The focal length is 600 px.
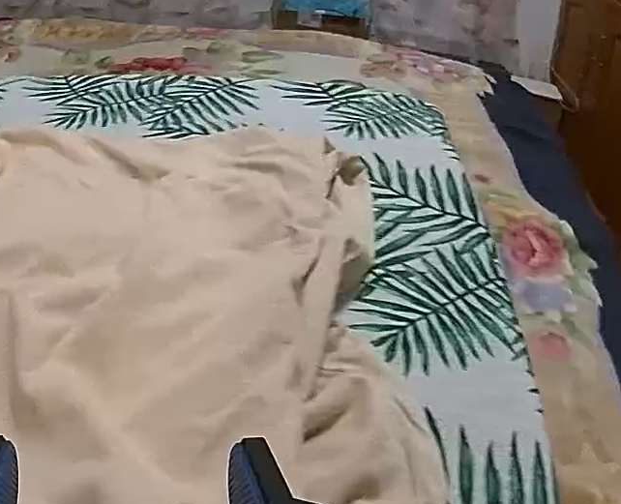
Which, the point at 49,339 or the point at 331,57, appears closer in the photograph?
the point at 49,339

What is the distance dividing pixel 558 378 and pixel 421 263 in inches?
18.87

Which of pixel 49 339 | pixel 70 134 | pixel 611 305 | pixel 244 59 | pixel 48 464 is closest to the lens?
pixel 48 464

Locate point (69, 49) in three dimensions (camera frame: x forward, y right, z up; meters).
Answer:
(1.331, -0.548, 0.498)

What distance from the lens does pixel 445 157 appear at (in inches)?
16.71

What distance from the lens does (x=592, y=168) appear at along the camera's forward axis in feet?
6.055

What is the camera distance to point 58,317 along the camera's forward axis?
9.33 inches

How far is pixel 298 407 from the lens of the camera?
0.220 m

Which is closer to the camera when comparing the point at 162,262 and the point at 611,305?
the point at 162,262

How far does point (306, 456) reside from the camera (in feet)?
0.691

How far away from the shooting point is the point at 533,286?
0.838m

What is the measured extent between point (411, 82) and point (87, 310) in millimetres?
1242

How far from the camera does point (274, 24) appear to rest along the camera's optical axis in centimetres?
198.6

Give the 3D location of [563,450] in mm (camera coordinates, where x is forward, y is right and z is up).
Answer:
(630, 301, -207)

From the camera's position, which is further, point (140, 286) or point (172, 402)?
point (140, 286)

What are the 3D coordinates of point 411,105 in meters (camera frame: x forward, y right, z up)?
(0.491, 0.088, 0.118)

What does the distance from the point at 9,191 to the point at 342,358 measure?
208 millimetres

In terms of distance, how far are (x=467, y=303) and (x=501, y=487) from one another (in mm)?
103

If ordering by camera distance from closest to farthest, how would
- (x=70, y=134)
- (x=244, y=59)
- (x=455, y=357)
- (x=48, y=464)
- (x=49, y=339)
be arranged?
(x=48, y=464)
(x=49, y=339)
(x=455, y=357)
(x=70, y=134)
(x=244, y=59)

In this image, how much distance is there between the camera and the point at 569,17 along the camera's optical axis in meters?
1.987

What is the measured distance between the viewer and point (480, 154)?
1.128 m

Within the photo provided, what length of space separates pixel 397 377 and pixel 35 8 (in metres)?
2.348

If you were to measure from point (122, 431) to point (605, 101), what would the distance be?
194.4cm
